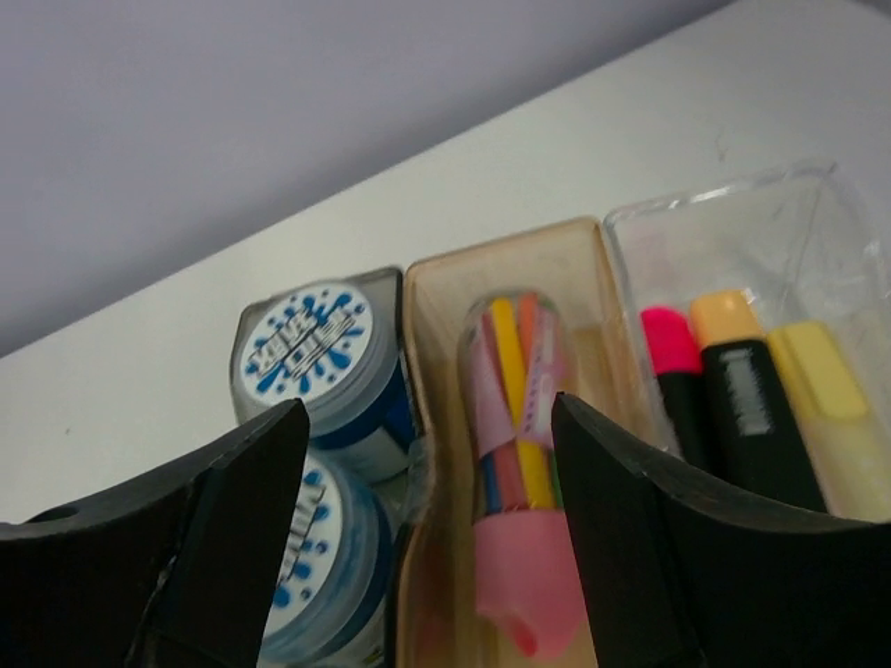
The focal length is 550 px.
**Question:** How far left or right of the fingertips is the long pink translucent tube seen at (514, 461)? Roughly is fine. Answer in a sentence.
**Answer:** The left/right displacement of the long pink translucent tube seen at (514, 461) relative to the tool tip is 0.03 m to the right.

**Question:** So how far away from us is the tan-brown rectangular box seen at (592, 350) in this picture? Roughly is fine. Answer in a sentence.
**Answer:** Along the camera's viewing axis, the tan-brown rectangular box seen at (592, 350) is 0.25 m out.

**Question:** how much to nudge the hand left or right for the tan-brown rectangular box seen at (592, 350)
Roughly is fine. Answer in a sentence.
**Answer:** Taken left-right from the claw, the tan-brown rectangular box seen at (592, 350) is located 0.07 m to the right.

